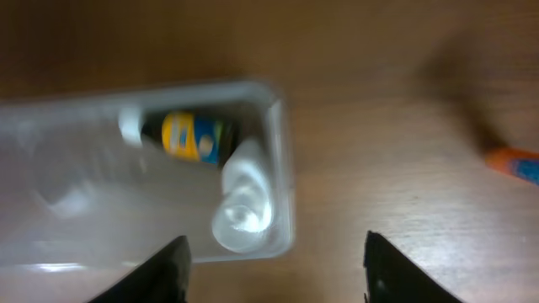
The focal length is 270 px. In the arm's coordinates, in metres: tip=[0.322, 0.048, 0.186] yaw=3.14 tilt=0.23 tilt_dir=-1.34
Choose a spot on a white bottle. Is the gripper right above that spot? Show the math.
White bottle: pixel (244, 215)
Going straight down, the gripper lands at: (278, 145)
Gap right in the picture: about -0.017 m
Gap up in the picture: about -0.017 m
Picture right, in the arm's axes = (cos(yaw), sin(yaw)) = (cos(3.14), sin(3.14)) = (-1.000, 0.002)
Picture up, in the arm's axes = (-sin(yaw), cos(yaw)) = (-0.002, -1.000)
Move = gap right * picture right + gap up * picture up = -0.017 * (-1.000, 0.002) + (-0.017) * (-0.002, -1.000) = (0.017, 0.017) m
New position = tip + move = (0.322, 0.048) + (0.017, 0.017) = (0.339, 0.065) m
Length of the move = sqrt(0.017^2 + 0.017^2) = 0.024 m
Lined up (within 0.02 m)? 0.024 >= 0.02, so no
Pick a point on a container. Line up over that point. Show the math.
Container: pixel (102, 198)
Going straight down, the gripper lands at: (278, 145)
Gap right in the picture: about -0.207 m
Gap up in the picture: about -0.065 m
Picture right, in the arm's axes = (cos(yaw), sin(yaw)) = (cos(3.14), sin(3.14)) = (-1.000, 0.002)
Picture up, in the arm's axes = (-sin(yaw), cos(yaw)) = (-0.002, -1.000)
Move = gap right * picture right + gap up * picture up = -0.207 * (-1.000, 0.002) + (-0.065) * (-0.002, -1.000) = (0.207, 0.065) m
New position = tip + move = (0.322, 0.048) + (0.207, 0.065) = (0.529, 0.113) m
Length of the move = sqrt(0.207^2 + 0.065^2) = 0.217 m
Already lined up (within 0.02 m)? 0.217 >= 0.02, so no
